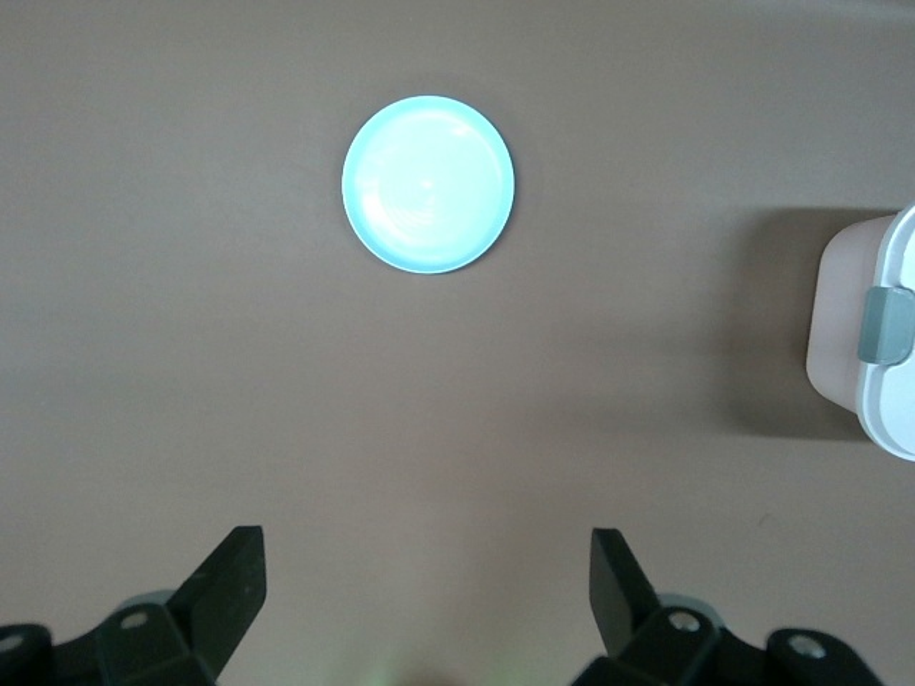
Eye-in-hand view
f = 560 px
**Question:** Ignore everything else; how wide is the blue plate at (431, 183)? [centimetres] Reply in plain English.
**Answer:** From the image, the width of the blue plate at (431, 183) is estimated at 18.4 centimetres.

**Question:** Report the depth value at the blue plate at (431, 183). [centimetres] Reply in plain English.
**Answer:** Relative to the camera, the blue plate at (431, 183) sits at a depth of 60.4 centimetres.

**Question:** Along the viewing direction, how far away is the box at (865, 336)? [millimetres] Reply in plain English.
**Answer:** The box at (865, 336) sits 472 millimetres from the camera.

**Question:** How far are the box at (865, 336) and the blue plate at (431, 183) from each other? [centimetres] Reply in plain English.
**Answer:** A string stretched from the box at (865, 336) to the blue plate at (431, 183) would measure 43.7 centimetres.

